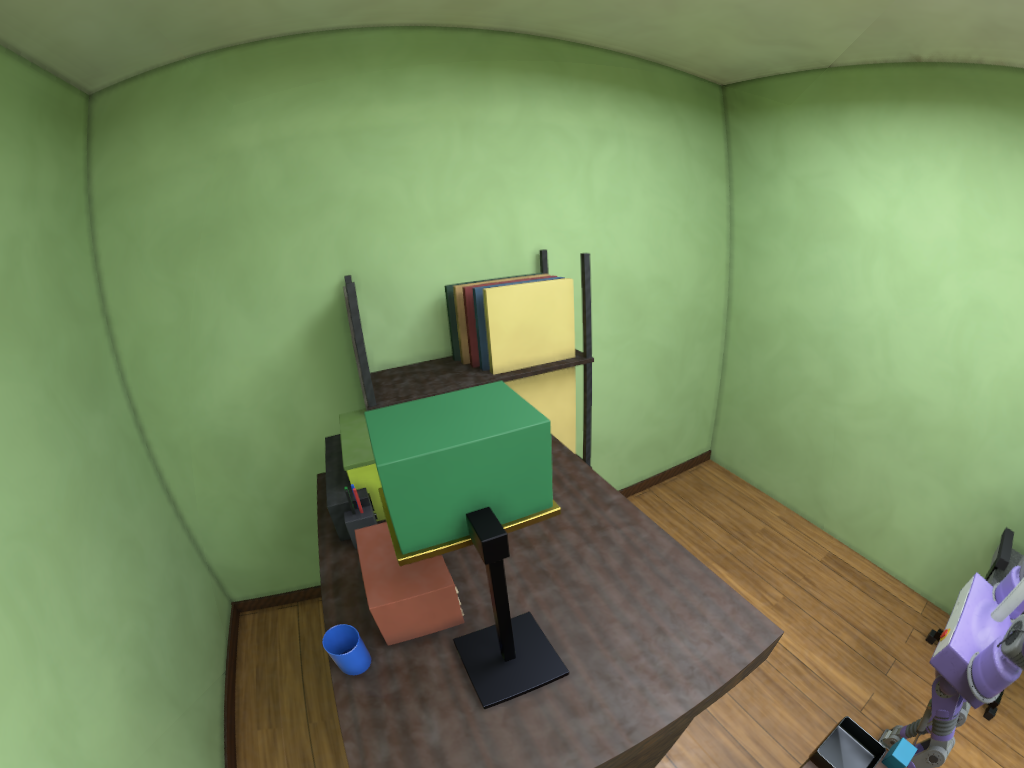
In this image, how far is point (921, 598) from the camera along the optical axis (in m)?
1.250

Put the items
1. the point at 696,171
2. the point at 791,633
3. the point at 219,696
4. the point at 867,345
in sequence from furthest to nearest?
the point at 696,171 > the point at 867,345 > the point at 791,633 > the point at 219,696

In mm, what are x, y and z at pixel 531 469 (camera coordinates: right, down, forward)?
(30, 131, 623)

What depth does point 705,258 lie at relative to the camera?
226.9 cm

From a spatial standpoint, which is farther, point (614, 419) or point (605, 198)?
point (614, 419)

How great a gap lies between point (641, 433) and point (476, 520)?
2.101 meters

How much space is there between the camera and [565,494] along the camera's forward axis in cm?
122.1

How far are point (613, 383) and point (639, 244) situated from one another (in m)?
0.781

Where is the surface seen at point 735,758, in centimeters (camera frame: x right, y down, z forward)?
(85.8, 143.8, 94.1)

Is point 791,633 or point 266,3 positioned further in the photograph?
point 791,633

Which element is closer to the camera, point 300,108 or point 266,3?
point 266,3

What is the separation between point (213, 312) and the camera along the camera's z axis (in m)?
1.328

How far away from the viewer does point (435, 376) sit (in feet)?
5.143

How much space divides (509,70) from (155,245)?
5.482ft

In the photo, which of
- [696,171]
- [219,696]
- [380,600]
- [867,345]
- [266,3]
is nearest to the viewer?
[380,600]

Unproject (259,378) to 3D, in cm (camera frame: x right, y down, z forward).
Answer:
(-104.9, -2.3, 149.2)

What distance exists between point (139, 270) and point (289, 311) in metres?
0.709

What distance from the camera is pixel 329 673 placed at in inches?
57.55

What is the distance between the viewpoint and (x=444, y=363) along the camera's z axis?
1705mm

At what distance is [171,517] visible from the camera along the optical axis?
1391 mm

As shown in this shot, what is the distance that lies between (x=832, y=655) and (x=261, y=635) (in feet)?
9.385

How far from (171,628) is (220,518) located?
626 mm

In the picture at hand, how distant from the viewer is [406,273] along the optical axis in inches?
63.79
